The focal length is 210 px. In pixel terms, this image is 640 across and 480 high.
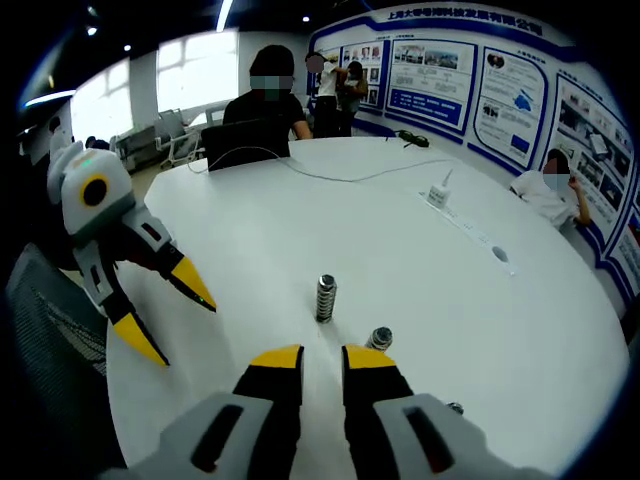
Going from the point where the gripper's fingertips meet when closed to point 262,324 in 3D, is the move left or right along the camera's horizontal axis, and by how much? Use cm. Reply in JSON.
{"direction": "left", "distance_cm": 6.2}

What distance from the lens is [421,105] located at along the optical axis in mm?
1800

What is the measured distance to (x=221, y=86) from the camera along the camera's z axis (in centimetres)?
285.8

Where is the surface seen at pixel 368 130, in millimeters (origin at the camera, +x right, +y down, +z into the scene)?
(669, -1746, 2754)

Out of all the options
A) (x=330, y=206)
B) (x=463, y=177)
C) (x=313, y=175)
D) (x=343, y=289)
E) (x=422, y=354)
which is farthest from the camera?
(x=463, y=177)

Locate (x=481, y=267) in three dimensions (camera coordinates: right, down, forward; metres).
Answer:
(0.242, 0.031, 0.257)

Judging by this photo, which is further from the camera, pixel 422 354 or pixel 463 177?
pixel 463 177

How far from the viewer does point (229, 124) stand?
1.306 ft

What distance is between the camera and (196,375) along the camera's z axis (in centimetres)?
13.7

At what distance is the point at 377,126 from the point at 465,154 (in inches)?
55.15

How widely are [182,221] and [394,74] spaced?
2.88 m

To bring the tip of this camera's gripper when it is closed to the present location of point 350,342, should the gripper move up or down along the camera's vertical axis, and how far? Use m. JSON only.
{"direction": "down", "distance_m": 0.024}

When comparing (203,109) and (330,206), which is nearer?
(330,206)

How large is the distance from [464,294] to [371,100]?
10.274 ft

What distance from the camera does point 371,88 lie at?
7.624ft

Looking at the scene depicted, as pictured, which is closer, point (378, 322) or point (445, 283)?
point (378, 322)

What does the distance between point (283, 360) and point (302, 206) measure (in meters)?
0.29

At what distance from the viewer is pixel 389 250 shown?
0.900ft

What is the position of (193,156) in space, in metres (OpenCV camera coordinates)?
(-1.241, -0.870, 1.601)

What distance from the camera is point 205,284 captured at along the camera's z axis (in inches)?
8.45

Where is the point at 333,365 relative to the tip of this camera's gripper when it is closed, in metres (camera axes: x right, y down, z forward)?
(0.004, 0.039, 0.036)

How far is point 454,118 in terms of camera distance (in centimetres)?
152.7

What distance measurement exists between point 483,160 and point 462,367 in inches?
83.62

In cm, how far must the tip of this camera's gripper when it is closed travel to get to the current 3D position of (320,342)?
5.7

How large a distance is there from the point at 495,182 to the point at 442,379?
858mm

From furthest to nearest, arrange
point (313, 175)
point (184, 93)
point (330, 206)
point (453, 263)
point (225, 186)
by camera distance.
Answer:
point (184, 93), point (313, 175), point (225, 186), point (330, 206), point (453, 263)

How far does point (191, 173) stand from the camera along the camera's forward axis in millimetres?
470
